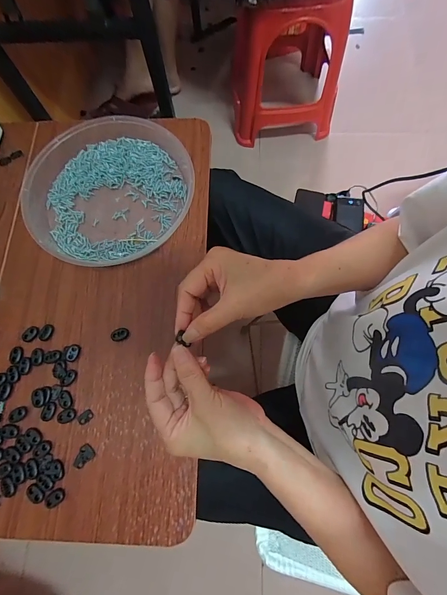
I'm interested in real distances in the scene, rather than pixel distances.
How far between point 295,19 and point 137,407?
3.152 ft

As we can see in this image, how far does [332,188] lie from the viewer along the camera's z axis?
125.6 cm

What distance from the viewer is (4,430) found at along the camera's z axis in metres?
0.370

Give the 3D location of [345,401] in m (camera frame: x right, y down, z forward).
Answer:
(0.123, 0.105, 0.310)

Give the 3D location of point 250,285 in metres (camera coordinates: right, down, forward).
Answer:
(0.024, -0.011, 0.271)

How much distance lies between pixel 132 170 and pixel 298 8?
664 millimetres

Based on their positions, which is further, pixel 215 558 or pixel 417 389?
pixel 215 558

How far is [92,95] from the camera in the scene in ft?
3.910

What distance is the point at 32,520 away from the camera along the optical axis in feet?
1.105

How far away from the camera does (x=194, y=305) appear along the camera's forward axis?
284 mm

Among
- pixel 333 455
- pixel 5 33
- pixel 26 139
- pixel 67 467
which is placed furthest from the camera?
pixel 5 33

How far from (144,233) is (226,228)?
129 millimetres

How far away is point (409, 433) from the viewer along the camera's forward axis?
0.217 metres

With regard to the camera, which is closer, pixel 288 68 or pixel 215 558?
pixel 215 558

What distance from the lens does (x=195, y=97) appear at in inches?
46.27

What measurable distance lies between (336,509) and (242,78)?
1197 mm

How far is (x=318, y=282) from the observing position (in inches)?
11.41

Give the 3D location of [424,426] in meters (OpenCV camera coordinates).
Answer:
(0.136, 0.088, 0.209)

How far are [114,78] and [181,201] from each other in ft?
3.382

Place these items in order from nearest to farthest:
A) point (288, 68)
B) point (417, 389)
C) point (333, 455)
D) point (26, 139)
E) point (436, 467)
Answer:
point (436, 467) < point (417, 389) < point (333, 455) < point (26, 139) < point (288, 68)

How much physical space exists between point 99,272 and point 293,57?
1294 mm

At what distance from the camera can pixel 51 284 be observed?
0.419 m

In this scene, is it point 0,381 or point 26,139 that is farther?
point 26,139
